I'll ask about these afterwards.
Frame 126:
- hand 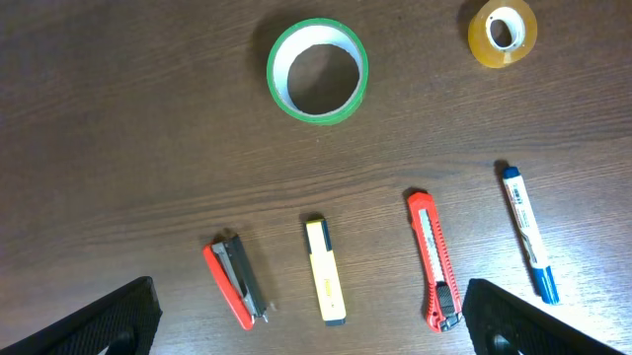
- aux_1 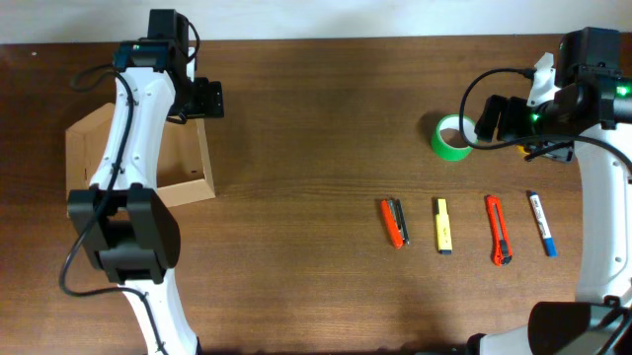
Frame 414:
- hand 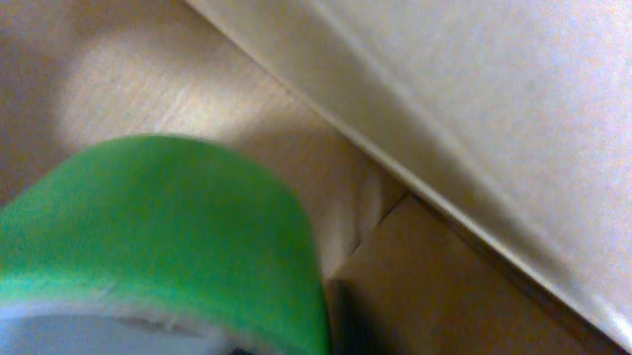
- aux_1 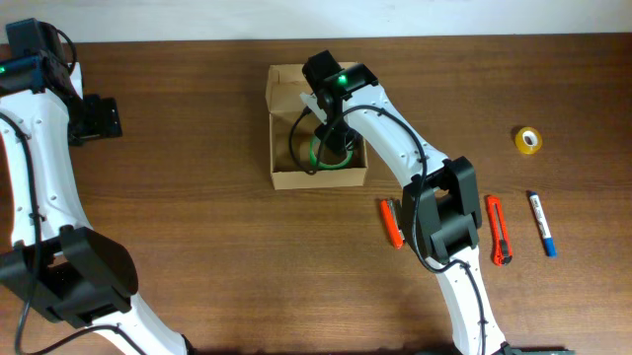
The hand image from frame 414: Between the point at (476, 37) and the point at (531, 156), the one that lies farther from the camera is the point at (531, 156).
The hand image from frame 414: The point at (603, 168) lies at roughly 163 mm from the camera.
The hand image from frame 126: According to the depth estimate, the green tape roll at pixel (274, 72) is 289 mm from the camera.
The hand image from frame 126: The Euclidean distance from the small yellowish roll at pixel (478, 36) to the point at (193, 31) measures 288 mm.
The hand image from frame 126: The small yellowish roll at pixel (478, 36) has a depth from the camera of 289 mm.
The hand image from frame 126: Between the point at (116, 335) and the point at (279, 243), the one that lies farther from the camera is the point at (279, 243).
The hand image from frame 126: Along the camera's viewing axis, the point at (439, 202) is 324 mm out.
